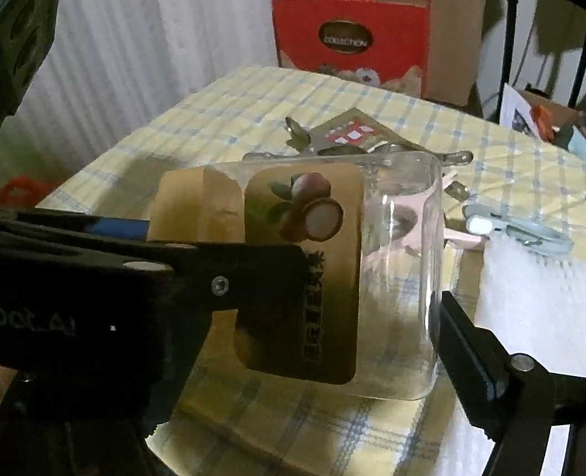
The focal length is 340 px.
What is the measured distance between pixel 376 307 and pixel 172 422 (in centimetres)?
13.7

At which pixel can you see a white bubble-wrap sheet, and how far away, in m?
(548,302), 0.170 m

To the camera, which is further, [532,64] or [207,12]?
[532,64]

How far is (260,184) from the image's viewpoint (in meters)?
0.13

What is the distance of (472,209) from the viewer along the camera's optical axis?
22.7 centimetres

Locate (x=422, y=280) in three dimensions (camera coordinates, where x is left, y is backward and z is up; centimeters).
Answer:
(-3.9, -9.9, -1.4)

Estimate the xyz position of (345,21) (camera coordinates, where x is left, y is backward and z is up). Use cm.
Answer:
(-9.6, -55.1, 41.4)

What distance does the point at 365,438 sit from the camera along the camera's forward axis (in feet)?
0.48

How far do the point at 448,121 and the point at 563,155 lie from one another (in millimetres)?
133

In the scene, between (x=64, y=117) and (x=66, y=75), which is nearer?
(x=66, y=75)

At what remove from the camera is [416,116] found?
0.32m

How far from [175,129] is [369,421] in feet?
1.13

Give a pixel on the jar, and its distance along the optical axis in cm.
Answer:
[383,274], 10.3 cm

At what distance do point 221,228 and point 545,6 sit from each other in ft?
3.56

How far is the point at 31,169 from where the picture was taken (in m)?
0.45

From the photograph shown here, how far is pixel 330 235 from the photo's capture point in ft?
0.37

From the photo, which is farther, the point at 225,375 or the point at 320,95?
the point at 320,95

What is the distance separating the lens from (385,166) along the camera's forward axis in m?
0.11

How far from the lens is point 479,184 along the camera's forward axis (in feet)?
0.82
